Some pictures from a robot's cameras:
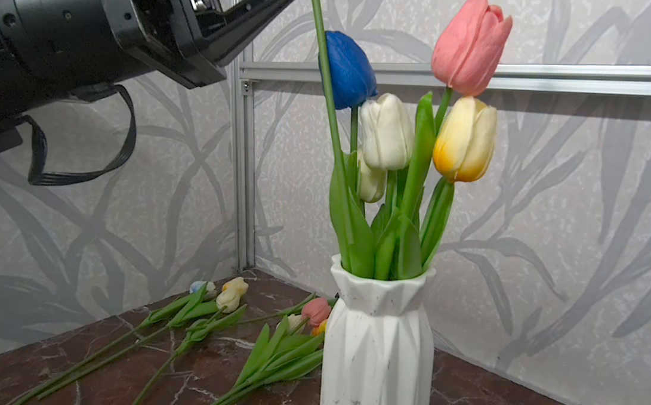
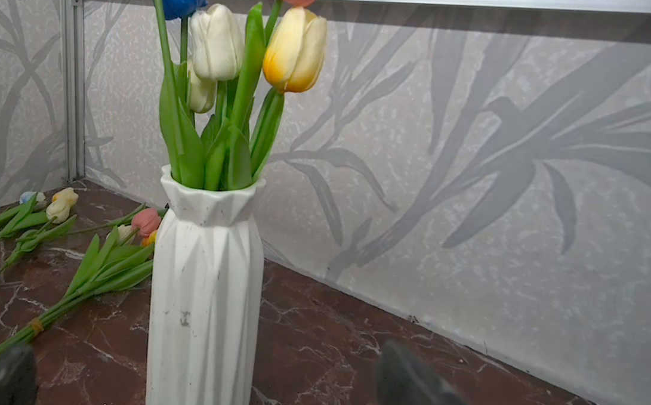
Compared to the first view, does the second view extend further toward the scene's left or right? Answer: right
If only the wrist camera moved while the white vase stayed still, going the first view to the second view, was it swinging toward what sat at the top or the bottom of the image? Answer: the bottom
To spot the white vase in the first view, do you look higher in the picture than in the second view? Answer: no
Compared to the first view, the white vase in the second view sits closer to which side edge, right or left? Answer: left
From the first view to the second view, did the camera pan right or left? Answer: right
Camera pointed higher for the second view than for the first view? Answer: no
